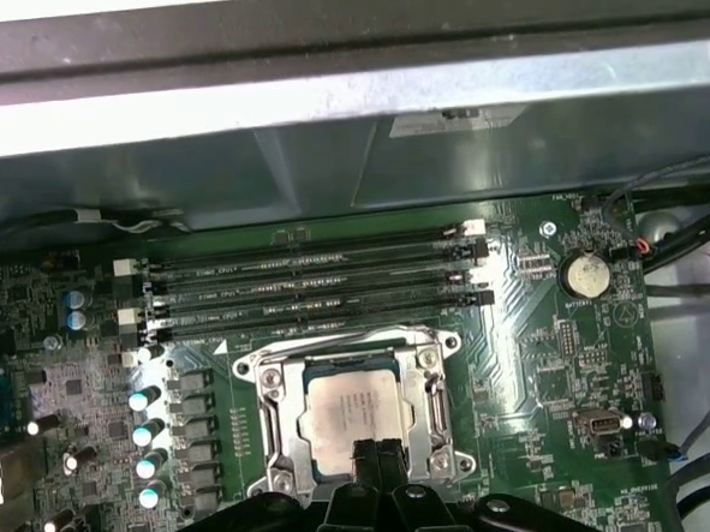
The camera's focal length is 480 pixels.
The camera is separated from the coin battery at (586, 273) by 8.6 inches.
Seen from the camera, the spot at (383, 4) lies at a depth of 2.7 inches.
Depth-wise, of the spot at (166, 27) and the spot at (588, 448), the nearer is the spot at (166, 27).
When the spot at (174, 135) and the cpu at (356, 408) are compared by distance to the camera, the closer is the spot at (174, 135).
